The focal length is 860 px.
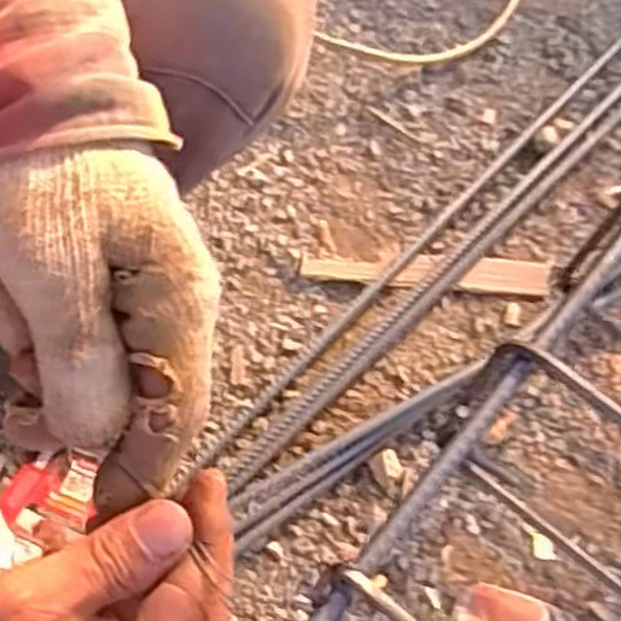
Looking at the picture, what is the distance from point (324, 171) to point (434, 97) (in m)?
0.14

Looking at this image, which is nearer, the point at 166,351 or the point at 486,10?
the point at 166,351

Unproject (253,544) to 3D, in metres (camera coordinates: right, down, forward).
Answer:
(-0.044, 0.178, 0.632)

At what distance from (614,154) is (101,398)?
707mm

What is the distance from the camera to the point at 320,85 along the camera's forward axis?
0.85 metres

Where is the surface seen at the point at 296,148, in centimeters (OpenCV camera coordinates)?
(-1.7, -14.4, 81.7)

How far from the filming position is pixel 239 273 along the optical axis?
2.438ft

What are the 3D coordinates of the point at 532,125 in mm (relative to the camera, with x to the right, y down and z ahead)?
(198, -163, 846)

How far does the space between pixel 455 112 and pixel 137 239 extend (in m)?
0.64

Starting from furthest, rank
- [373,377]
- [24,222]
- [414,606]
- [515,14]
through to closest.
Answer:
[515,14] → [373,377] → [414,606] → [24,222]

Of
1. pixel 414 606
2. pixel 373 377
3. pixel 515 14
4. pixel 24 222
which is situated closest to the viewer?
pixel 24 222

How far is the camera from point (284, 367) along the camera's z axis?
70.9 centimetres

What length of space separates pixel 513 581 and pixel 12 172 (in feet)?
1.74

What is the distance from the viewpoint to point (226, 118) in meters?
0.36

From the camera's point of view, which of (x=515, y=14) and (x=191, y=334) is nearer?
(x=191, y=334)

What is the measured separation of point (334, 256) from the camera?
76.6 centimetres

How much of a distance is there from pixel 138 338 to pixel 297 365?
1.442 ft

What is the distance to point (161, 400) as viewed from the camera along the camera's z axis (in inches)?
10.75

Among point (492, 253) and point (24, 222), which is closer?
point (24, 222)

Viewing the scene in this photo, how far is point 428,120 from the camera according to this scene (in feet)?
2.80

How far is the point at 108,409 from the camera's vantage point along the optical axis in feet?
0.89

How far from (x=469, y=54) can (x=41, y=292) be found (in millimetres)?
712

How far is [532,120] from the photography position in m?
0.86
